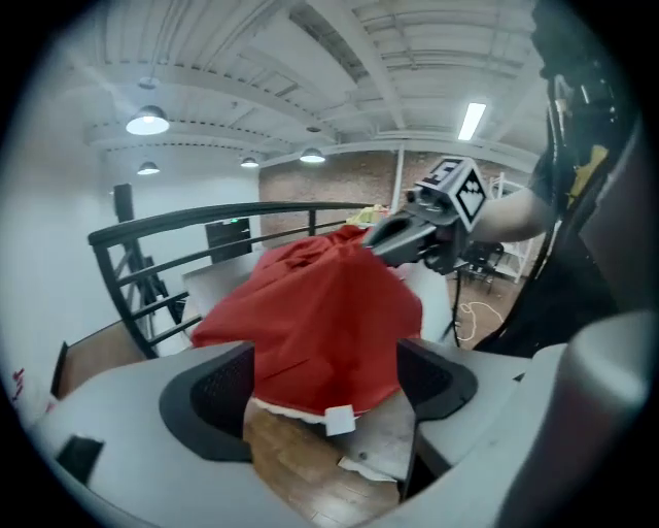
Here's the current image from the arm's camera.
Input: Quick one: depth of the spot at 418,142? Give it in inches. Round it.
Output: Somewhere near 108 in.
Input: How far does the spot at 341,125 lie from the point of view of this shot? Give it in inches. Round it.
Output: The depth is 125 in.
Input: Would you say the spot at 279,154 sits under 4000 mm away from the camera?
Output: no
